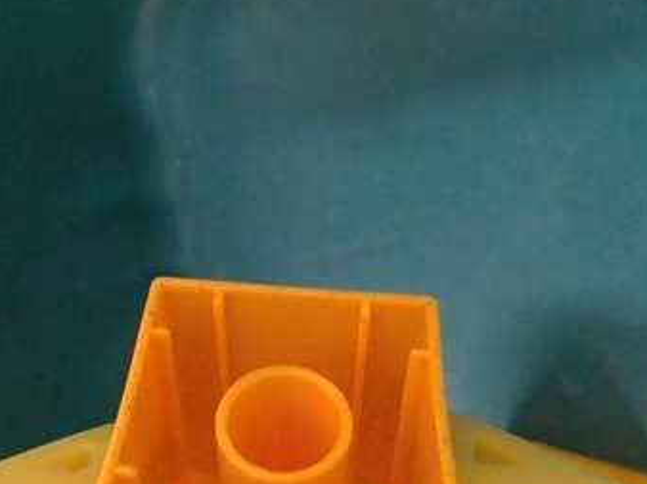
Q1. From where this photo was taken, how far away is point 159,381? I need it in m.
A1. 0.085 meters

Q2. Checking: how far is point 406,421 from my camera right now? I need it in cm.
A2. 8.5 centimeters

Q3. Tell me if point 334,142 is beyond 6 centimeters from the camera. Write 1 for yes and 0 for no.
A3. 1

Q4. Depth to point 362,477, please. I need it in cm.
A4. 8.9 centimeters

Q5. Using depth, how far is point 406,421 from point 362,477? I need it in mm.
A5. 10 millimeters

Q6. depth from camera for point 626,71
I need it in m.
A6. 0.135 meters

